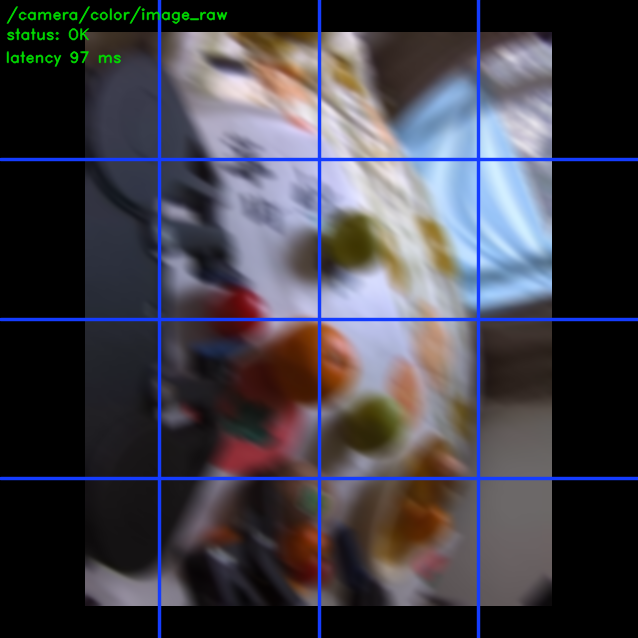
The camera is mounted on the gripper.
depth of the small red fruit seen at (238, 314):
0.141 m
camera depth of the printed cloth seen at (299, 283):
0.216 m
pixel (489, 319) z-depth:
1.196 m
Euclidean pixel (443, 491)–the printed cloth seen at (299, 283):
0.268 m
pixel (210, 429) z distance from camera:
0.085 m
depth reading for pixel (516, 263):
1.109 m
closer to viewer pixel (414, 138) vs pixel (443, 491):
Pixel (443, 491)
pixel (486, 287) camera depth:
1.277 m
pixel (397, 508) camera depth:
0.241 m
